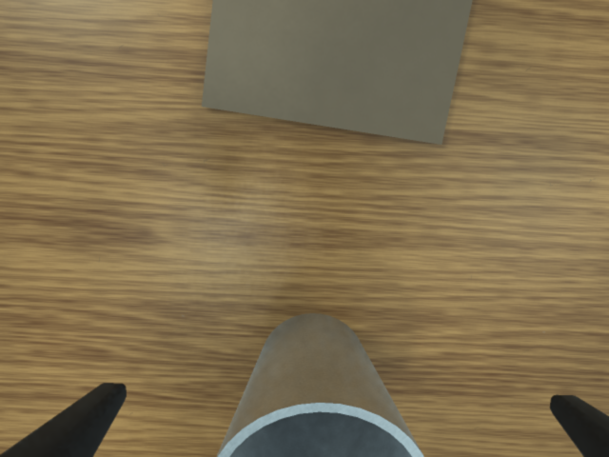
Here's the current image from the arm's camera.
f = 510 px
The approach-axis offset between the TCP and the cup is 1.4 inches.
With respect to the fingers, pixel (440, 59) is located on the right.
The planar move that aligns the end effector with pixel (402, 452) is 1.0 inches right and 1.8 inches down.
